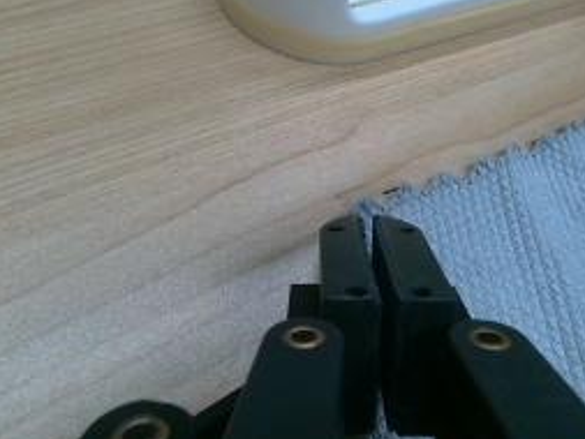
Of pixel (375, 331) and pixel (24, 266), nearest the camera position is pixel (375, 331).
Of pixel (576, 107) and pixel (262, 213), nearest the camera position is pixel (262, 213).
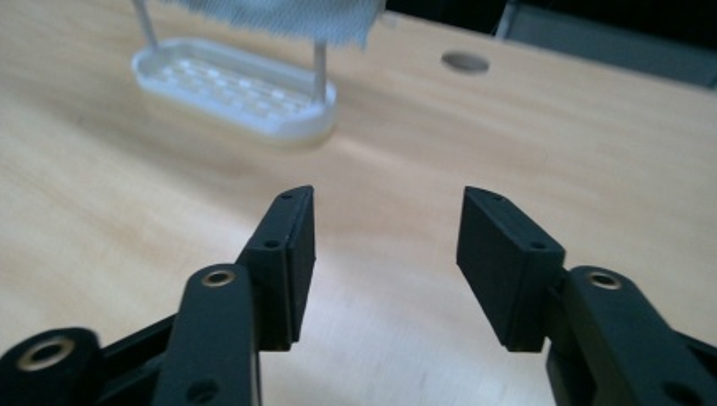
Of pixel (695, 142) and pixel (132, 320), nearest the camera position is pixel (132, 320).
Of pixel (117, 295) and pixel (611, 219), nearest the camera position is pixel (117, 295).
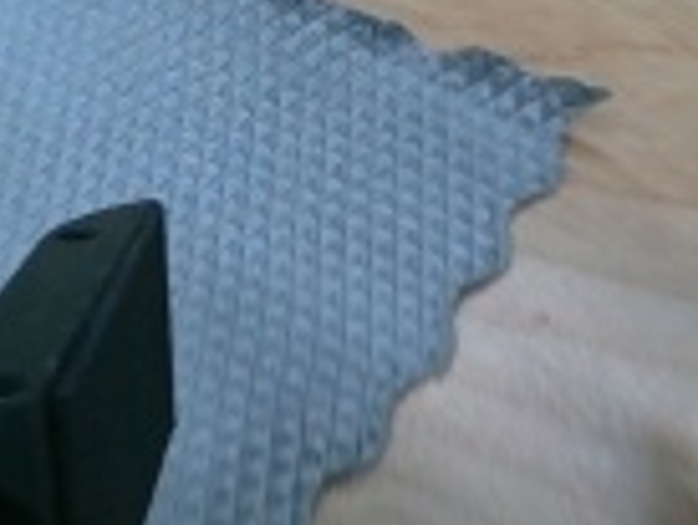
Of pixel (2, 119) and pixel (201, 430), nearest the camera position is pixel (201, 430).
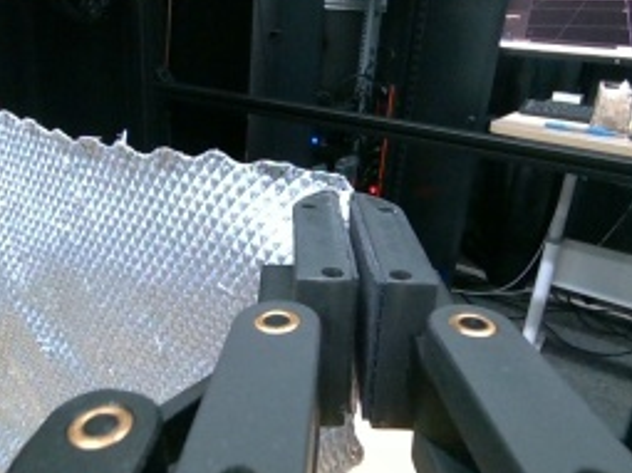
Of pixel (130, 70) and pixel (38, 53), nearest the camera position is pixel (38, 53).
